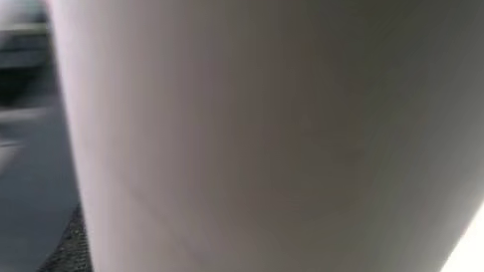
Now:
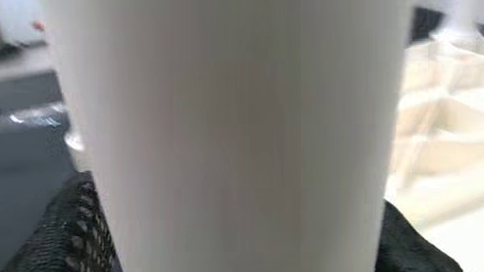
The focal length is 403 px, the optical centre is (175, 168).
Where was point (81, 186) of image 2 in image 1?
on the gripper
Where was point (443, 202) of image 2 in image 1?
out of view
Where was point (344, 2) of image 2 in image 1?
out of view
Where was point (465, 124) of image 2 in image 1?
out of view
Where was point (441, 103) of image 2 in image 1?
out of view
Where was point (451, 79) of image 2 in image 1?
out of view
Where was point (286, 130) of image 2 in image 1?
out of view
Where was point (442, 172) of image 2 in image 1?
out of view
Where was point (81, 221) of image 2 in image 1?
on the gripper
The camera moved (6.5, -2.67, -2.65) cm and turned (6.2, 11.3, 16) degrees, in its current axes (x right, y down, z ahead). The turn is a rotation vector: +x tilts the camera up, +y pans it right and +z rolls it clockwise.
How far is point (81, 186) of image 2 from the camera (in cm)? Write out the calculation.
Same point in image 1: it moves with the camera, so can't triangulate
Depth by eye ~ 7.8 cm
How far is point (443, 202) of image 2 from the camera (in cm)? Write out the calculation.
Same point in image 1: out of view, so can't triangulate
Depth by eye ~ 26.3 cm
